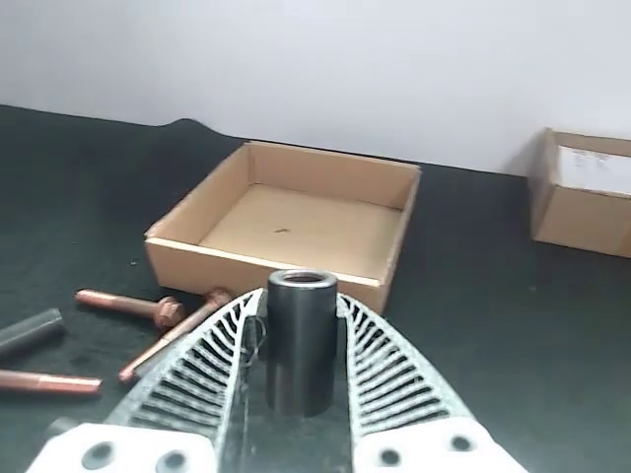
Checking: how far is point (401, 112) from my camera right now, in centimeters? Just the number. 45.6
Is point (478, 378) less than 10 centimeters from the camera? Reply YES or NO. NO
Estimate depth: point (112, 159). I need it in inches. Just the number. 18.5
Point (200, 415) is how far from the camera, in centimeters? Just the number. 8.5
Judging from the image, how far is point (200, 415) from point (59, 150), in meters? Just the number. 0.496
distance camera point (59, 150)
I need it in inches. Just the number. 19.1
